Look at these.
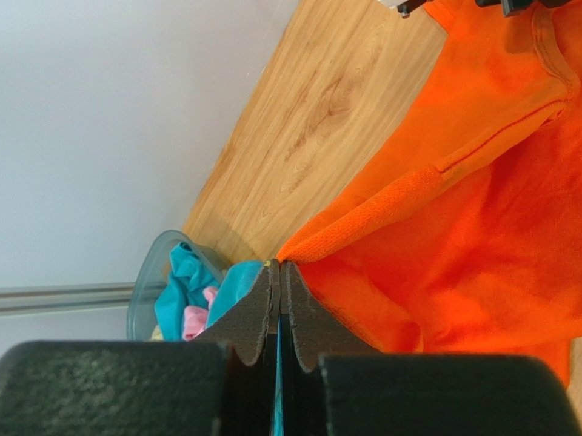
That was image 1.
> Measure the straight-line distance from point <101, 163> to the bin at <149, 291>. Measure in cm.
around 22.0 centimeters
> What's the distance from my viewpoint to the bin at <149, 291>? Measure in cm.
around 63.3 centimeters
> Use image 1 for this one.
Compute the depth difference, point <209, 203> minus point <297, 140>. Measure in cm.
around 12.3 centimeters
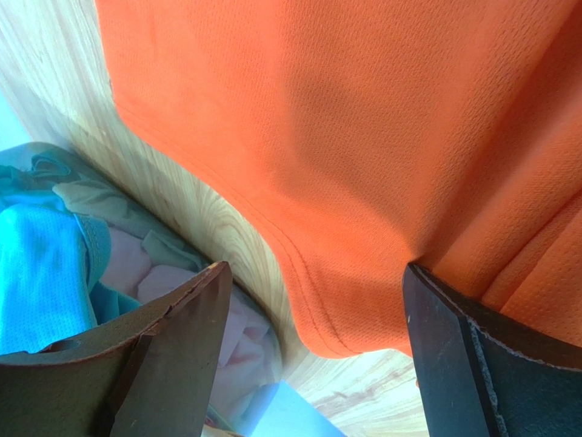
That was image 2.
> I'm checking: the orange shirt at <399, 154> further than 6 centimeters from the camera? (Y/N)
Y
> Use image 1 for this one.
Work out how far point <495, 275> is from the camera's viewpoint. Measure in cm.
around 30.7 centimeters
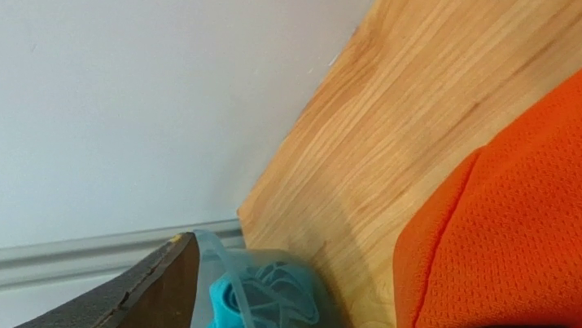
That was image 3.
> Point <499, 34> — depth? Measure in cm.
around 22.1 centimeters
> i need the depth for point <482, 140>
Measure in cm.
around 23.4 centimeters
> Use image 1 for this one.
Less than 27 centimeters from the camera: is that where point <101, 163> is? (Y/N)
N
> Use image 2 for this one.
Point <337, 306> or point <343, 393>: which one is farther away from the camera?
point <343, 393>
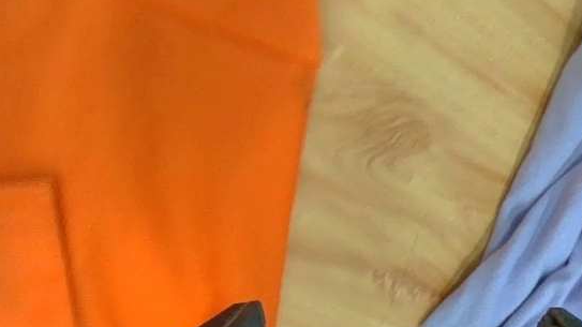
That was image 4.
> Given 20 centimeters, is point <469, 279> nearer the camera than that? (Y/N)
N
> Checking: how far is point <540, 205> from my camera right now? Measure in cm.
around 31.6 centimeters
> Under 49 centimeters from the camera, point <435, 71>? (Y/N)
Y
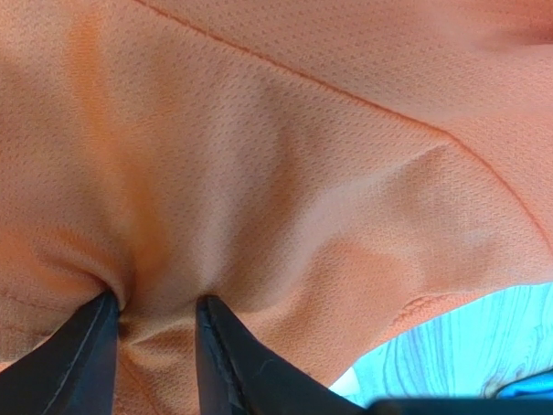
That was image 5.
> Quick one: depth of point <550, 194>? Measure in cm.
around 17.8 centimeters
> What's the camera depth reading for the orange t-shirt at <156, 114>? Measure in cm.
around 12.6 centimeters
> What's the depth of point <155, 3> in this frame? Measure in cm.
around 11.5 centimeters
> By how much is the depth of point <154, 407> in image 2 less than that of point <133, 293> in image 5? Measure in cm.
6.2 centimeters
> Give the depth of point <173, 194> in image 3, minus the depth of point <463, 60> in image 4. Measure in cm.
16.0 centimeters
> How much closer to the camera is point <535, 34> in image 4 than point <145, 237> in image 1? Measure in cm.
34.2 centimeters
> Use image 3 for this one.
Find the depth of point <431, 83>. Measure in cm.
around 26.2 centimeters
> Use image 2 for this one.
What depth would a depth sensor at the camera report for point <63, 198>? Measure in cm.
around 31.9 centimeters
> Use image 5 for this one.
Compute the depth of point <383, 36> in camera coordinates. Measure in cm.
around 13.5 centimeters
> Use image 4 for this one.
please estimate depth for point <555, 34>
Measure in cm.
around 33.1 centimeters
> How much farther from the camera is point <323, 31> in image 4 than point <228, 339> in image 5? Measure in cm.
16.4 centimeters
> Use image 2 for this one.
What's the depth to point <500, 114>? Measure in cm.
around 8.9 centimeters
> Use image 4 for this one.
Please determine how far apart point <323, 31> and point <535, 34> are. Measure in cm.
around 11.8 centimeters
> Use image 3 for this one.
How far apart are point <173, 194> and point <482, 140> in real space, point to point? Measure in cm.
around 30.0 centimeters
